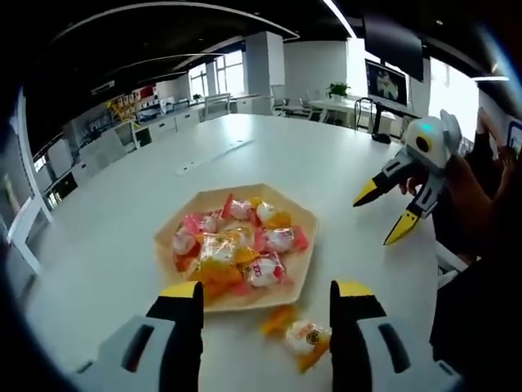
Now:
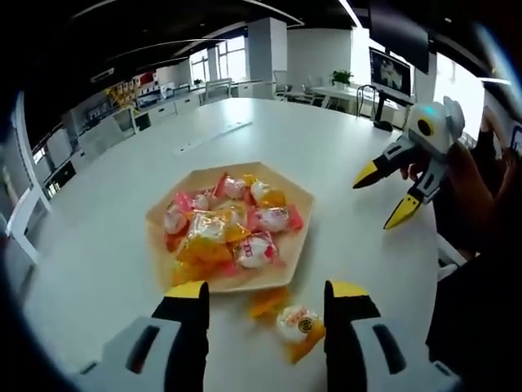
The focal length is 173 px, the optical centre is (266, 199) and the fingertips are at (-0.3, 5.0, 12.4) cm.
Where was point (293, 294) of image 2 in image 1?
[301, 310]
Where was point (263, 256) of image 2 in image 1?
[272, 275]
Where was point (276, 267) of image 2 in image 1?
[284, 286]
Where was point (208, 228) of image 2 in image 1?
[219, 251]
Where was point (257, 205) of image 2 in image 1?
[263, 226]
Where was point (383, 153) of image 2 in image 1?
[382, 170]
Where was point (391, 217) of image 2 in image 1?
[391, 233]
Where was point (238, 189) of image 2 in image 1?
[244, 210]
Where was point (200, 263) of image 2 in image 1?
[212, 284]
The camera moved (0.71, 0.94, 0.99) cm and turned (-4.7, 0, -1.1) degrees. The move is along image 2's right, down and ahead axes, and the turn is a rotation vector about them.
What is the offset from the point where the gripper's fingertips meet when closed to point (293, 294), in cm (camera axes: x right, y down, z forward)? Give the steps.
Same point in image 1: (301, 310)
Lens distortion: too large to triangulate
Depth by eye ≈ 15.0 cm
Right of the camera ≈ 2.7 cm
Down from the camera ≈ 9.4 cm
Offset = (right, down, depth) − fingertips = (2.7, 9.4, 15.0) − (-0.3, 5.0, 12.4) = (3.0, 4.4, 2.6) cm
Would the fingertips close on that exact spot? no
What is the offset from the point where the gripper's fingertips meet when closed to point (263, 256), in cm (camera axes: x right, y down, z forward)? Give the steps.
Same point in image 1: (272, 275)
Lens distortion: small
Without the rotation = (272, 275) rotated by (4.7, 0, 1.1) degrees = (271, 259)
Parallax in x = 271 − 263 = 8 px, too small to triangulate
Depth by eye ≈ 15.4 cm
Right of the camera ≈ -0.2 cm
Down from the camera ≈ 5.3 cm
Offset = (right, down, depth) − fingertips = (-0.2, 5.3, 15.4) − (-0.3, 5.0, 12.4) = (0.1, 0.3, 3.0) cm
Would the fingertips close on that exact spot? no
